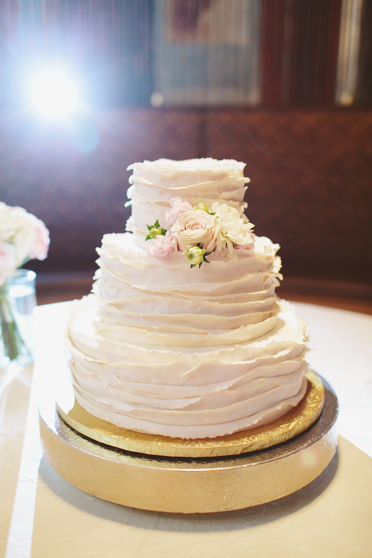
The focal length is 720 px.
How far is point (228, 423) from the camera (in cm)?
96.8
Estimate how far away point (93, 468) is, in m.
0.95
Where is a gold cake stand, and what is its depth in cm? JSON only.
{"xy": [188, 472], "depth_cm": 91.3}
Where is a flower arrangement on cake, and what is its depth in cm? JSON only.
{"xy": [200, 232], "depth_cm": 95.6}
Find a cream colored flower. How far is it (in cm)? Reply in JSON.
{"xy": [231, 230], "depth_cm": 97.6}
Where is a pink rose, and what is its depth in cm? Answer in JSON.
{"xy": [197, 230], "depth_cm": 96.1}
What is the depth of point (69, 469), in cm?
98.3
